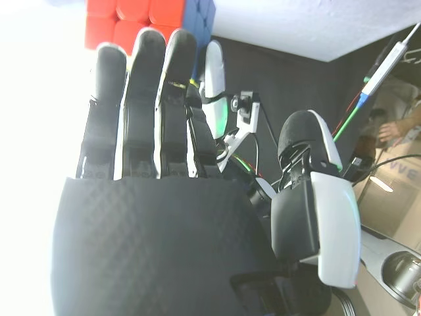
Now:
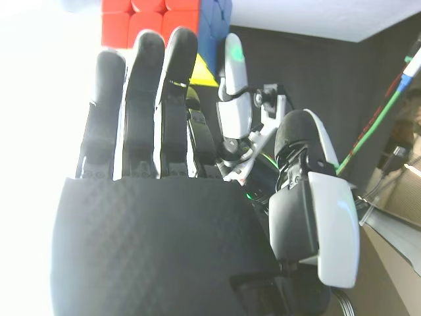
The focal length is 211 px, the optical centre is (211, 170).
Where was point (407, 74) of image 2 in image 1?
[365, 93]
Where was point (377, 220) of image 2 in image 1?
hidden
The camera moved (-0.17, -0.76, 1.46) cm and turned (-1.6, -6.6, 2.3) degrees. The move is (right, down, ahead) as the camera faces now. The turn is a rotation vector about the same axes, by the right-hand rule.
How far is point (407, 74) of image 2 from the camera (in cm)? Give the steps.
Same point in image 1: (365, 93)
Lens distortion: too large to triangulate
Depth by eye ~ 35.6 cm
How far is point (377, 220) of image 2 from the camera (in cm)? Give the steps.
Same point in image 1: hidden, so can't triangulate
Depth by eye ~ 55.5 cm
